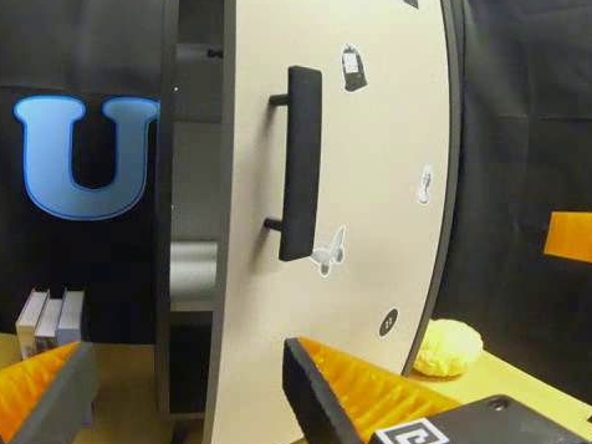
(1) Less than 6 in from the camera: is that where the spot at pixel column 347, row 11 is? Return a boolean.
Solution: False
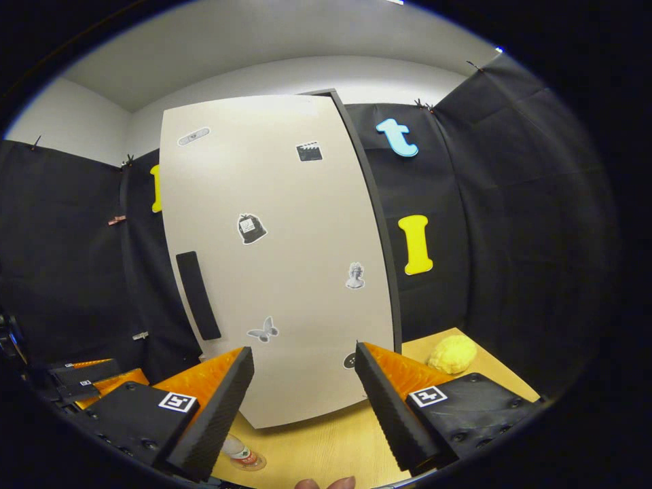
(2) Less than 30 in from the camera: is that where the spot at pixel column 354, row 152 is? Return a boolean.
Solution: True
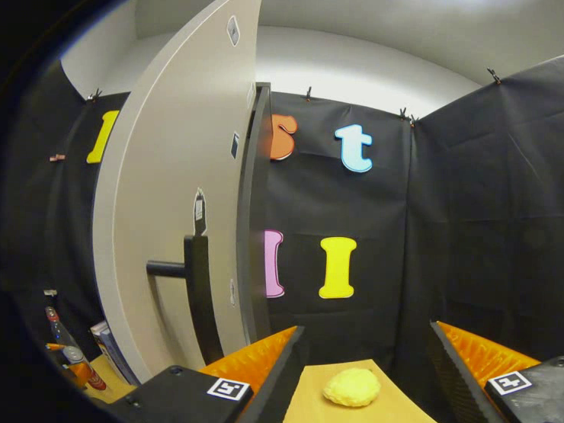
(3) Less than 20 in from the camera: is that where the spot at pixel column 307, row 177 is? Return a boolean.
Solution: False
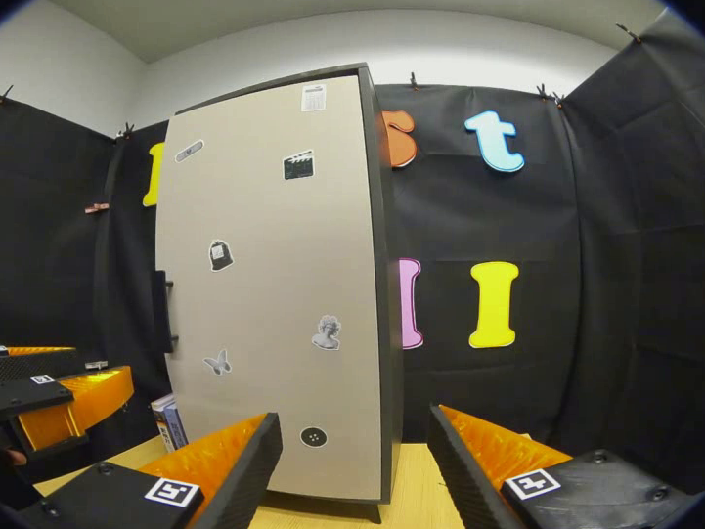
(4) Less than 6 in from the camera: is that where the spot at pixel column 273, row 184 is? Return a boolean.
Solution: False
